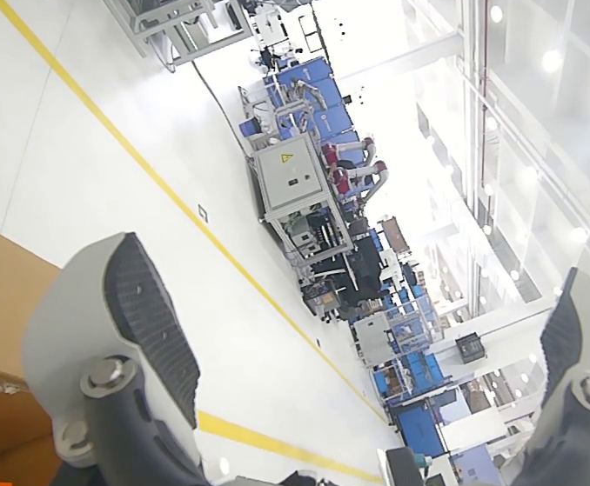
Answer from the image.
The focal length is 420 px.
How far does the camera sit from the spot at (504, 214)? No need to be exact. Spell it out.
Seven hundred twenty-nine centimetres
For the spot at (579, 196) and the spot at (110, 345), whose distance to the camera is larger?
The spot at (579, 196)
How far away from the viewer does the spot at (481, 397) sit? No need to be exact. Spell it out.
Seven hundred thirty-nine centimetres
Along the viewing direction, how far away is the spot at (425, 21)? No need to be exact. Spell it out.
Seven hundred eighteen centimetres
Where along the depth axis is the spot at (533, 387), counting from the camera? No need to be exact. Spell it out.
Seven hundred twenty-seven centimetres
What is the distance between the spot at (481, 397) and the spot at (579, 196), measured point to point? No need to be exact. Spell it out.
Four hundred twenty-six centimetres
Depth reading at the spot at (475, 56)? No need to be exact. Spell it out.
Six hundred forty-six centimetres
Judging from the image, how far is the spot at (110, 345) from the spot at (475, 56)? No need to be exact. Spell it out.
Seven hundred seventy centimetres
